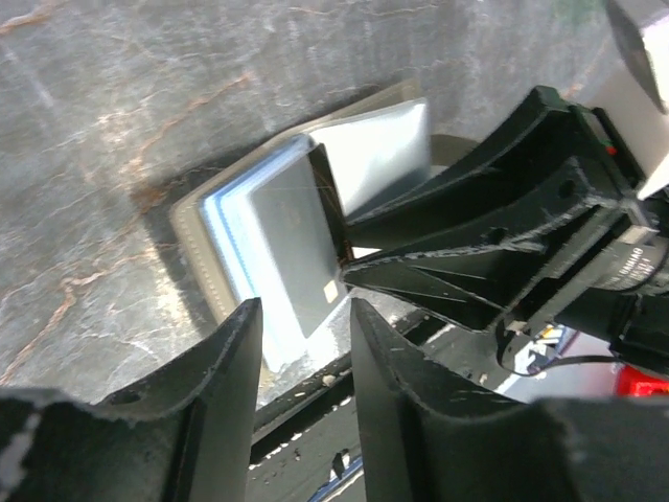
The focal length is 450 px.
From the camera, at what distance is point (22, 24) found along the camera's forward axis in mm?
140

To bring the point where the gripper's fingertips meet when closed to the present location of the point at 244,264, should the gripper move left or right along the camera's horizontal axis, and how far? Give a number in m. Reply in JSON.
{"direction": "left", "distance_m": 0.031}

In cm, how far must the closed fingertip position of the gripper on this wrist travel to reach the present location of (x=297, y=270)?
7.5

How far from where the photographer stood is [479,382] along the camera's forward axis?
1.345 ft

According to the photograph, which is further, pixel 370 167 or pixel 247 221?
pixel 370 167

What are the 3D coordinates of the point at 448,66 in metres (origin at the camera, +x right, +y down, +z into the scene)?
(0.070, -0.114, 0.283)

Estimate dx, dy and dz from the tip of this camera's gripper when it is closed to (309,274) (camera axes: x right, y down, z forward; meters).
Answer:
(-0.003, -0.007, 0.080)

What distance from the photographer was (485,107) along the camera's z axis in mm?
319

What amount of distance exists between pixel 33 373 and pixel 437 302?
184mm

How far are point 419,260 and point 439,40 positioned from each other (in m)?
0.14

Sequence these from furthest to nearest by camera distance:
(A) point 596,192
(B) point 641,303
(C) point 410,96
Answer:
(B) point 641,303 → (C) point 410,96 → (A) point 596,192

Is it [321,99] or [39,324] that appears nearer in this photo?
[39,324]

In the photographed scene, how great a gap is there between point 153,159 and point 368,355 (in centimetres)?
12.8

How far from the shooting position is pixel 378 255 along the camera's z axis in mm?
221

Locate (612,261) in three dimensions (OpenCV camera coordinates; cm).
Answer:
(11.3, 0.5, 19.0)

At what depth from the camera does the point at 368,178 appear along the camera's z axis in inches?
9.12

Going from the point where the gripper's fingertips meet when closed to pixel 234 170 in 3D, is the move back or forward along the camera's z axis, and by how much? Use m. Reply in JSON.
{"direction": "forward", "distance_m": 0.054}

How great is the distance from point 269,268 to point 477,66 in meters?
0.20

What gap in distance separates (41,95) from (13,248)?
0.05 m

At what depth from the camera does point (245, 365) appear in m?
0.10

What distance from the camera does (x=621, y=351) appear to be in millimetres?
397

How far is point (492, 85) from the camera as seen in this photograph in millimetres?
318

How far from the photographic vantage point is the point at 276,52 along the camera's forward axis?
203mm

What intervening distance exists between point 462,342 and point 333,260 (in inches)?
7.64

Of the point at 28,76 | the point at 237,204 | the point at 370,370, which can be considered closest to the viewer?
the point at 370,370

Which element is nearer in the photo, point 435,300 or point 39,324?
point 39,324

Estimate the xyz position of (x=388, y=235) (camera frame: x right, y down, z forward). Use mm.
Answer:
(29, -8, 245)
